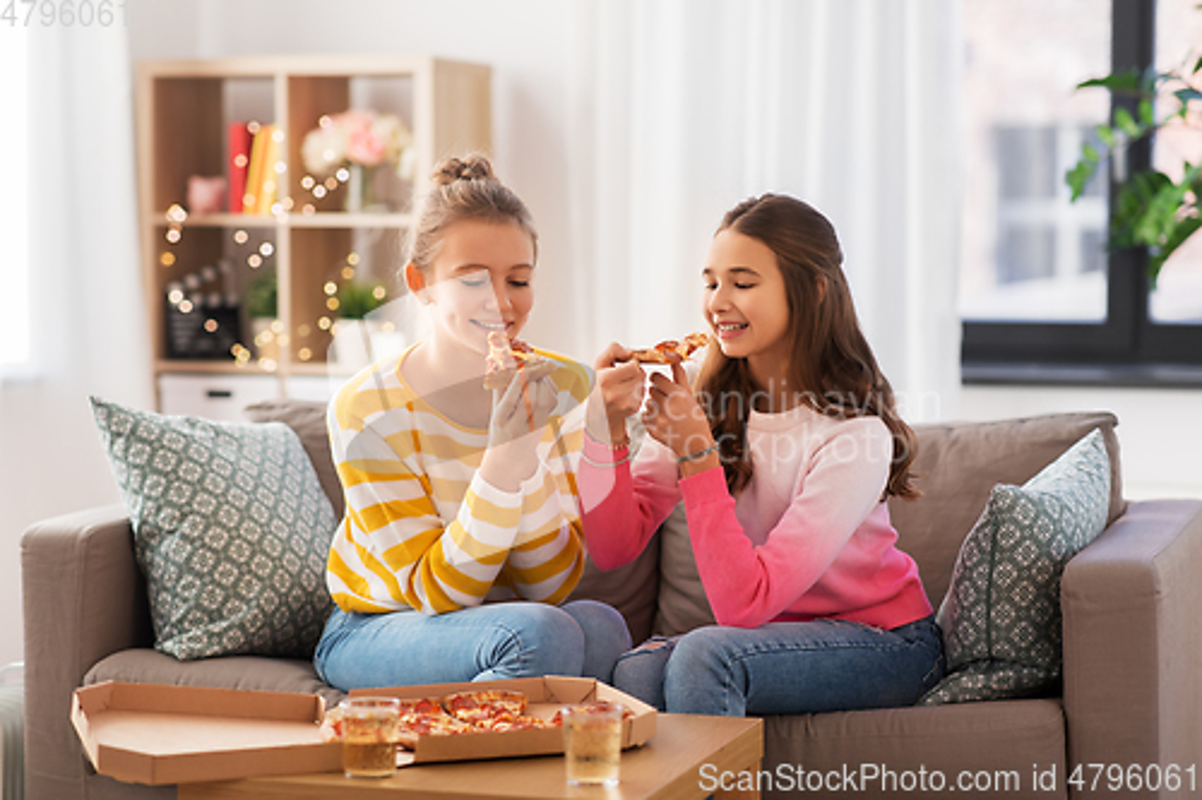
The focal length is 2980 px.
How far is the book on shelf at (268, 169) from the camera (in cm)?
504.7
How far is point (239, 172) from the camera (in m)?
5.088
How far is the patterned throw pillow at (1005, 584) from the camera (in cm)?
366.8
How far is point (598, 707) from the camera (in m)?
3.255
